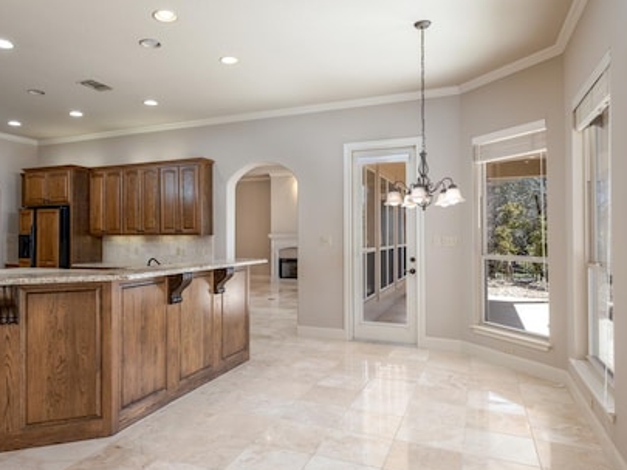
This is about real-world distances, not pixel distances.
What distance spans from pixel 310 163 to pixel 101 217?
3.25 meters

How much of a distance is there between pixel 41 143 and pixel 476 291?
6.93m

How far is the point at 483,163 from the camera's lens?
16.2 ft

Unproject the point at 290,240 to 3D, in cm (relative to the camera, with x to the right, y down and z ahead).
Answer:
(-65, 14, 1167)

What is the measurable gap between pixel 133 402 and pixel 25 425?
663mm

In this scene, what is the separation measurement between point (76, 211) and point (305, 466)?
17.6ft

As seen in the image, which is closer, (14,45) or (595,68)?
(595,68)

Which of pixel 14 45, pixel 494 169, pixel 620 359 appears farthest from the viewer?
pixel 494 169

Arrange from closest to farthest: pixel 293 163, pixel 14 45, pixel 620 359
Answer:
1. pixel 620 359
2. pixel 14 45
3. pixel 293 163

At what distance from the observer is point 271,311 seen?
7.76m

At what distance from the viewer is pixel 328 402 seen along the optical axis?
353 centimetres

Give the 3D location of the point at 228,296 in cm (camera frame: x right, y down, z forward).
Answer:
(-84, 59, 433)

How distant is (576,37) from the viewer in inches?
139

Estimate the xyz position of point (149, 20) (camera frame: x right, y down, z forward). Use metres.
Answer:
(-1.25, -1.62, 3.27)

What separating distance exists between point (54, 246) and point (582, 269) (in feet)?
20.5

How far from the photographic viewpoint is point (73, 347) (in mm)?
2721

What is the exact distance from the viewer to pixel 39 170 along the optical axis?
249 inches

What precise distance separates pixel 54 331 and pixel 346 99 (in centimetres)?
409

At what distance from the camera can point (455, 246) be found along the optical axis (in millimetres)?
5158

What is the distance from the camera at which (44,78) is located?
14.2 feet

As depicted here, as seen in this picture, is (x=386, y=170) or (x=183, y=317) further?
(x=386, y=170)

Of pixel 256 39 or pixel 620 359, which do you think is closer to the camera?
pixel 620 359

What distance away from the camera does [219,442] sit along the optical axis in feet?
9.13
